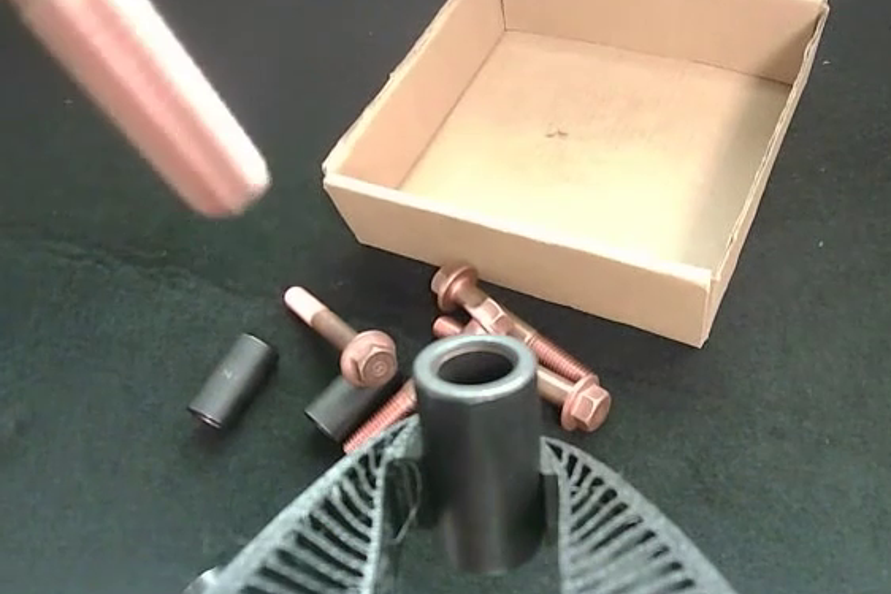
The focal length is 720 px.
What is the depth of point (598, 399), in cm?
25.2
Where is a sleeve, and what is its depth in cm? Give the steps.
Position in the image: (481, 502)
Edges: (474, 334), (484, 574)
Apparent size = √((484 - 474)² + (574 - 334)²) = 240 px
Physical size ≈ 4.2 cm
Distance = focal length · physical size / apparent size = 720 · 4.2 / 240 = 12.6 cm
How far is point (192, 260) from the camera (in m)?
0.344
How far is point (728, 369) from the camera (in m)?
0.264
